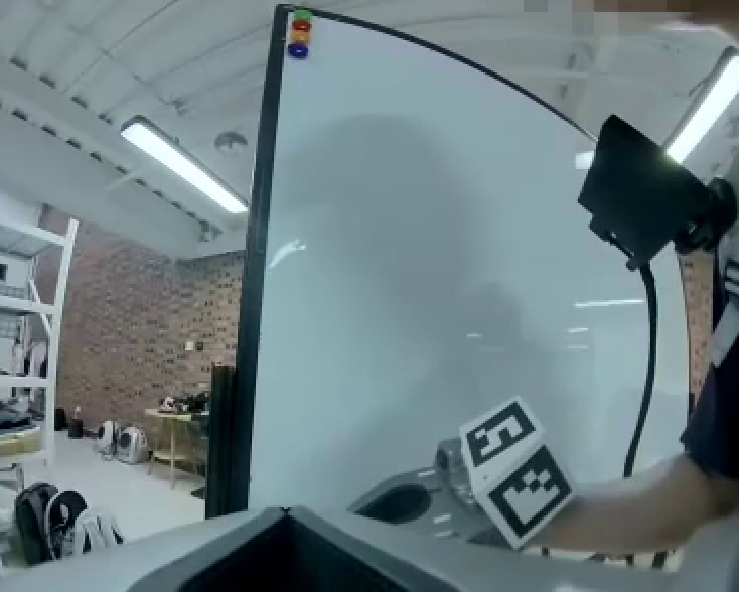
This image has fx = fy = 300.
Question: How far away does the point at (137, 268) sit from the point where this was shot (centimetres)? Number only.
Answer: 316.3

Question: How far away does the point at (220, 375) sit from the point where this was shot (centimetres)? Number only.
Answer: 23.5

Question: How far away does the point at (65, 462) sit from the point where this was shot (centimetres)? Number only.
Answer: 180.0

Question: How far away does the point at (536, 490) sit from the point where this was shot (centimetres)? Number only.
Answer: 18.3

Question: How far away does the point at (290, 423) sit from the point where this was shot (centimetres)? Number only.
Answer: 26.0

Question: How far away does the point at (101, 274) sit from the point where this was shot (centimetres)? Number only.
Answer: 319.1

